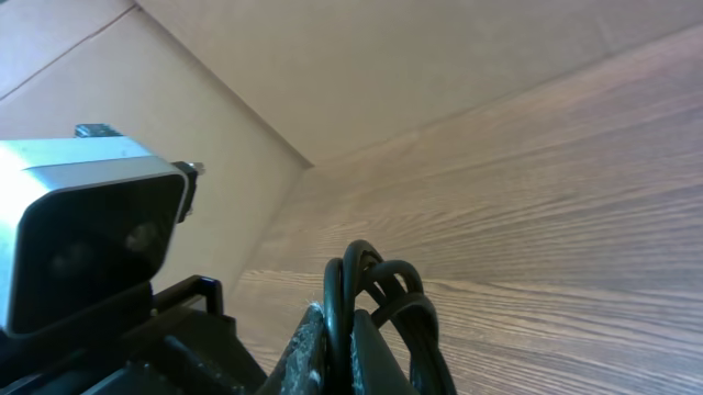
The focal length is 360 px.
| range offset point (169, 31) behind point (422, 75) | 24.9 centimetres |
| depth to point (404, 142) | 81.2 centimetres |
| point (254, 254) depth from viewpoint | 103.7 centimetres |
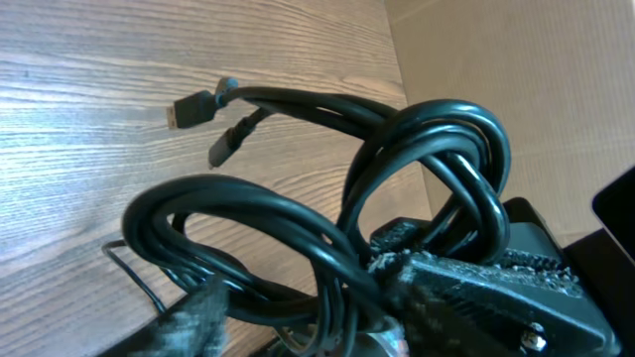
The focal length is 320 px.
| range offset point (195, 81) behind point (494, 238) | 28.8 centimetres |
| depth to point (250, 38) | 47.0 centimetres |
| point (43, 18) depth from viewpoint | 29.4 centimetres |
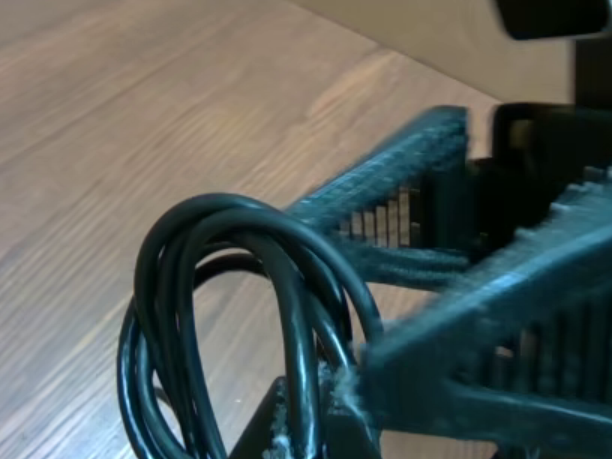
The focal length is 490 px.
| range offset point (3, 54) behind point (600, 236) | 55.4 centimetres |
| depth to point (111, 207) | 50.9 centimetres |
| point (24, 114) depth from viewpoint | 56.7 centimetres |
